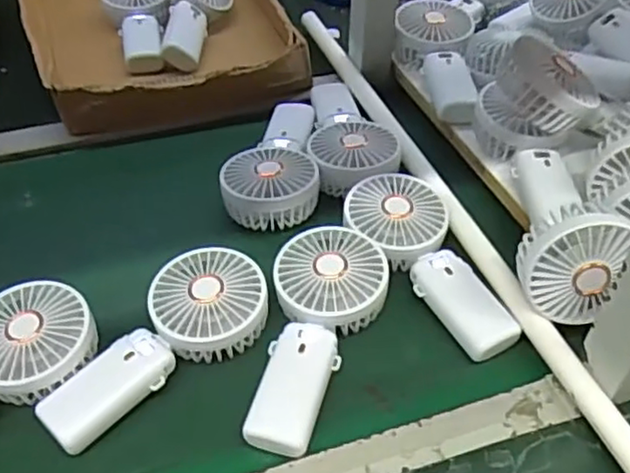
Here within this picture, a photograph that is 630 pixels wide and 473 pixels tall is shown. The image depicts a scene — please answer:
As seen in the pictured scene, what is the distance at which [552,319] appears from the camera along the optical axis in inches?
19.44

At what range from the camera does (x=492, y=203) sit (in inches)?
24.13

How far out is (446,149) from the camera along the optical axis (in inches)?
26.14

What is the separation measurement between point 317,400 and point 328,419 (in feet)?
0.061

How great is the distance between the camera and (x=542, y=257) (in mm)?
470

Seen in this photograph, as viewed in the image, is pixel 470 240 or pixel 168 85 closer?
pixel 470 240

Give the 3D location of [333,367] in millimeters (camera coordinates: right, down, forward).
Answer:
(13, 94, 481)

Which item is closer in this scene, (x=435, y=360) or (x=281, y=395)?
(x=281, y=395)

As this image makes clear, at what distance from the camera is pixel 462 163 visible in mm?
652

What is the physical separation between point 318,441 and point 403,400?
0.239 feet

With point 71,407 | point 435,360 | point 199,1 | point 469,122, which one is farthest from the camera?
point 199,1

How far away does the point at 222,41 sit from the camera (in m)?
0.811

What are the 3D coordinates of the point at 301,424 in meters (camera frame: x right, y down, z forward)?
(-0.009, 0.126, 0.446)

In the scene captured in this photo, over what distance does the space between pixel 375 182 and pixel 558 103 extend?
0.529 feet

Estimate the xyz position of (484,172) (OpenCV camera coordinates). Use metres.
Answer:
(0.160, -0.060, 0.630)

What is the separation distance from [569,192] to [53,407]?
1.424 feet

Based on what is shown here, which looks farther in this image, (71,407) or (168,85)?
(168,85)

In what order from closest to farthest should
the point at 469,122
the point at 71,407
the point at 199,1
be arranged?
the point at 71,407 < the point at 469,122 < the point at 199,1

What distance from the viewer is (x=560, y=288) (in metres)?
0.481

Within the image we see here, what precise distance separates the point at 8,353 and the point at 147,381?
10.0cm

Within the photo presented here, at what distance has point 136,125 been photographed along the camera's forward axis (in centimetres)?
69.1

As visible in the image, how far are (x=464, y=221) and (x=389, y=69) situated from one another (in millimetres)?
253

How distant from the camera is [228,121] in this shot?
744mm
